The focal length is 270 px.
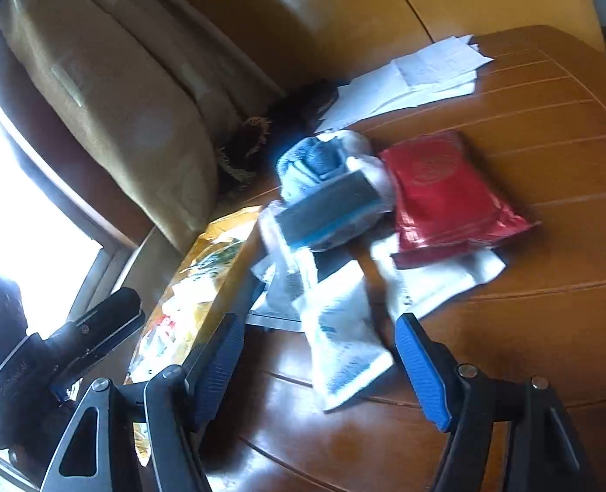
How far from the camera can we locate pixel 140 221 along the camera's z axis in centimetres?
43.5

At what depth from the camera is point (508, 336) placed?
103mm

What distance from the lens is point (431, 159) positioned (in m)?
0.174

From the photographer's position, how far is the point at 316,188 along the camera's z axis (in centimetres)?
20.5

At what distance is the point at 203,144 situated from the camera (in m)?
0.458

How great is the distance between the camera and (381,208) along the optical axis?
18.4cm

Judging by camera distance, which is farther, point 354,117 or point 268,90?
point 268,90

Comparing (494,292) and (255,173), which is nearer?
(494,292)

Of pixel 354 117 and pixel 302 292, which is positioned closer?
pixel 302 292

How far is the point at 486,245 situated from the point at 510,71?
298 mm

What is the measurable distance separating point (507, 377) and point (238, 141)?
0.558 metres

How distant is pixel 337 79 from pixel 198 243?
1.582 feet

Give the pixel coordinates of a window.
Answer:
(11, 214)

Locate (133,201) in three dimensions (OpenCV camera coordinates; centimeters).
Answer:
(-31.4, -8.2, 42.2)

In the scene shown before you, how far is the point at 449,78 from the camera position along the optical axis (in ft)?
0.932

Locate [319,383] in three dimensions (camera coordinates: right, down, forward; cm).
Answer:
(0.9, 8.3, 14.8)

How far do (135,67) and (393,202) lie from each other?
50.6cm

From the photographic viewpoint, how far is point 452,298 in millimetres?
138
